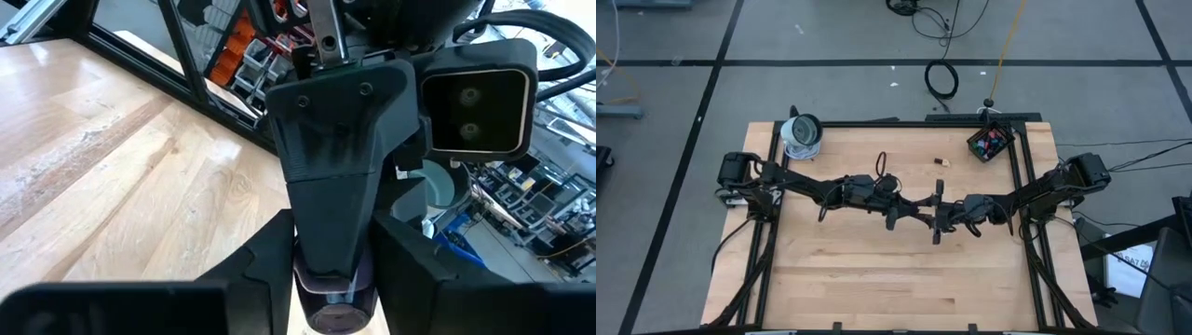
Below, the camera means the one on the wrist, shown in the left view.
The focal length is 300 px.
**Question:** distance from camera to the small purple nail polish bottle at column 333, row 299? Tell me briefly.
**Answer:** Approximately 0.083 m.

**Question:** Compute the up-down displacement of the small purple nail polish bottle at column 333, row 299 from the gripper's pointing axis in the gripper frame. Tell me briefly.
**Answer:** I'd say 0.007 m down.

